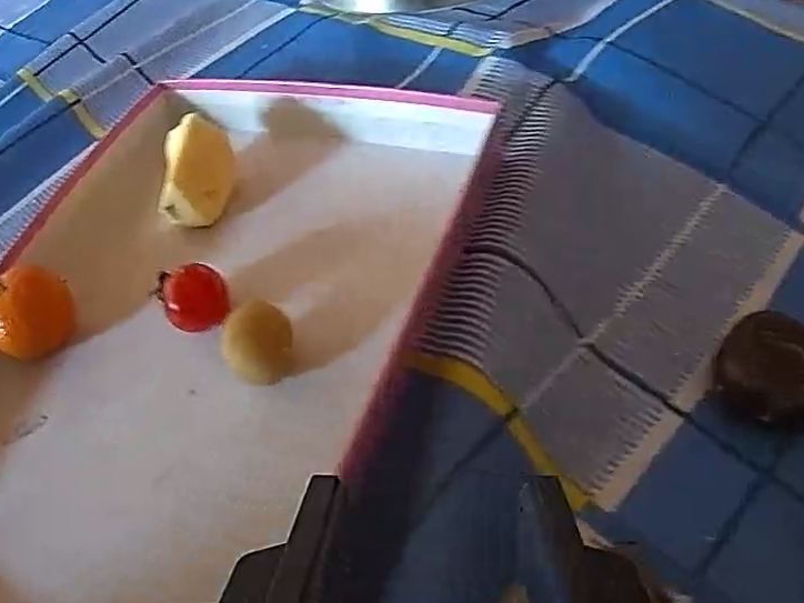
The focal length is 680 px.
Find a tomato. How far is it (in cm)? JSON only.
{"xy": [198, 301], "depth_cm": 24.0}
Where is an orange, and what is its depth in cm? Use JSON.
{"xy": [24, 311], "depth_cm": 23.5}
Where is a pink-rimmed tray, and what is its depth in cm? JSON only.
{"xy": [136, 466], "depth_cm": 22.0}
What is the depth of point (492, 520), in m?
0.185
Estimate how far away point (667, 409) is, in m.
0.218
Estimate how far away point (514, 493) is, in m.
0.191
